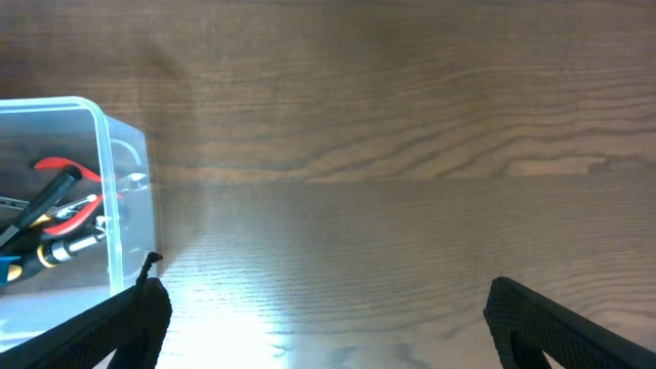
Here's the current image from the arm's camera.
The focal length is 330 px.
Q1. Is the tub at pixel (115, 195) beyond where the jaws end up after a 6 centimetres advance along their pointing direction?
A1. yes

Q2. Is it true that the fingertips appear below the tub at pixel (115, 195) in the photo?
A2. yes

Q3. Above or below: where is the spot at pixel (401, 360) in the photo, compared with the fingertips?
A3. below

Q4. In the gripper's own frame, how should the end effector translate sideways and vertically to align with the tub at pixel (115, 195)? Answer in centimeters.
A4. left 16.2 / down 4.3

